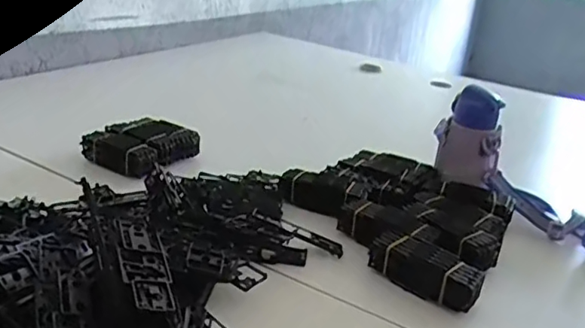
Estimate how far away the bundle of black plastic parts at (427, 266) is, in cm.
64.3
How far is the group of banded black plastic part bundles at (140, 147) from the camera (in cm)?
89.9
